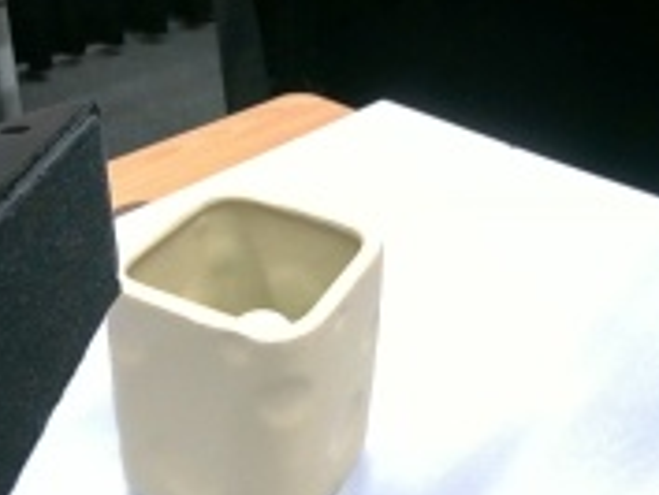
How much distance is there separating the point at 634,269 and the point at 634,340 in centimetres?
7.1

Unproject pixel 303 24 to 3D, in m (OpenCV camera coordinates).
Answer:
(-0.049, -0.439, 1.562)

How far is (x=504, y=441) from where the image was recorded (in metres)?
0.365

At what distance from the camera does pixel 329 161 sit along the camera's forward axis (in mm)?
598

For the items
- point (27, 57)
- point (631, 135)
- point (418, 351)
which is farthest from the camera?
point (27, 57)

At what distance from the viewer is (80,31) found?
98.04 inches

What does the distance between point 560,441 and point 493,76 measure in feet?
3.292

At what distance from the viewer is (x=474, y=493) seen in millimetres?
341

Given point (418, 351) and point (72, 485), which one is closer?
point (72, 485)

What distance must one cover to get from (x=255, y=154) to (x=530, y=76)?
28.49 inches

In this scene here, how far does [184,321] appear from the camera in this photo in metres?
0.262

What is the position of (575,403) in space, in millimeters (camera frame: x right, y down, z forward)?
(117, 74, 385)

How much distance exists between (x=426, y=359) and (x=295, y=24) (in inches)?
49.17

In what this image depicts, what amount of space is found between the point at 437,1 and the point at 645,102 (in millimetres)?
421

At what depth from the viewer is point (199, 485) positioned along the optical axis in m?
0.299

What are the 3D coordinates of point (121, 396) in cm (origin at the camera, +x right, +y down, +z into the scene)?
(-7.4, 5.2, 29.7)

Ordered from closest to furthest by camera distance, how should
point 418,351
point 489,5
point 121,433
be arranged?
point 121,433 → point 418,351 → point 489,5

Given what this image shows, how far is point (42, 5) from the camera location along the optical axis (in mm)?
2350

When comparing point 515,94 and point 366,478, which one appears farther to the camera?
point 515,94

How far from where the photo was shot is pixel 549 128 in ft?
4.019

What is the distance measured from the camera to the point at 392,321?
438mm

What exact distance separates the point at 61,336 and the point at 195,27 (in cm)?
294.3

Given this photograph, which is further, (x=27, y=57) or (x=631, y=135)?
(x=27, y=57)
